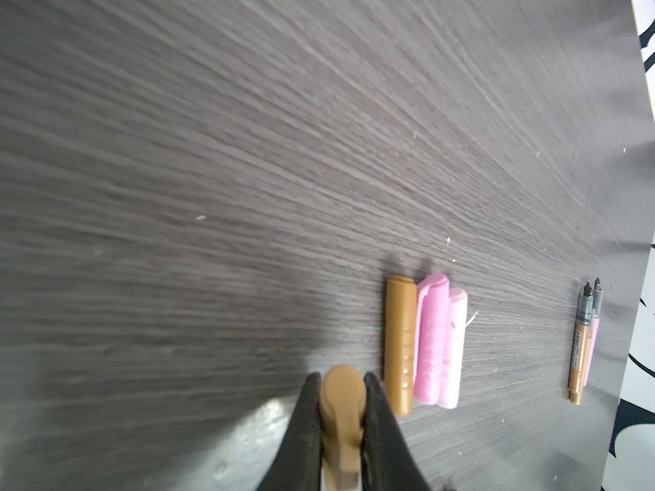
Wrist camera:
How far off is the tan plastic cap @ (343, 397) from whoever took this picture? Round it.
Looks like 3 in.
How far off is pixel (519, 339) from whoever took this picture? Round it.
Looks like 8 in.
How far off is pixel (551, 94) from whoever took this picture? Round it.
Looks like 7 in.
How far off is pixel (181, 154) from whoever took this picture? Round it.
Looks like 3 in.
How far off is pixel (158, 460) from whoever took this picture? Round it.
Looks like 3 in.
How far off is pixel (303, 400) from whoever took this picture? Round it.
Looks like 3 in.
